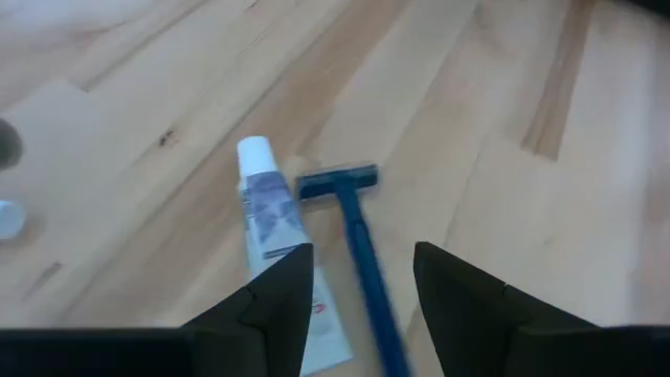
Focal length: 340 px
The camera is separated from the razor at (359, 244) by 6.0 inches.
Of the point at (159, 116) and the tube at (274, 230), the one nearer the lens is the tube at (274, 230).
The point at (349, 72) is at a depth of 8.3 inches.
